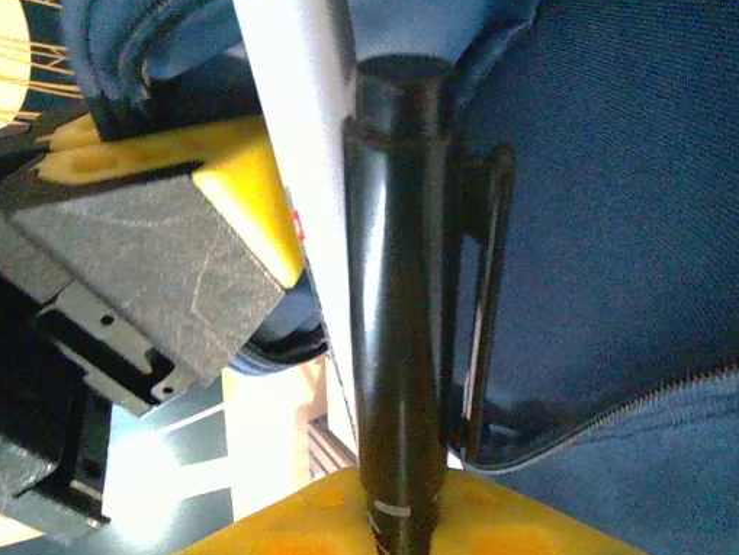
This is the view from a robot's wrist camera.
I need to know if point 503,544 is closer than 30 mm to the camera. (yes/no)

No

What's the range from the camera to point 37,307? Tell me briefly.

I'd estimate 128 mm.

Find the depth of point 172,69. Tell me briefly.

Looks like 119 mm.

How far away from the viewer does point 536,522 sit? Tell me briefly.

Estimated at 71 mm.

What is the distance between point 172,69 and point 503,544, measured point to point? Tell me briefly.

It comes to 107 mm.

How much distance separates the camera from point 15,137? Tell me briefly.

That's 142 mm.

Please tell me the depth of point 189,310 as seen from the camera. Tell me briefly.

Maybe 130 mm.

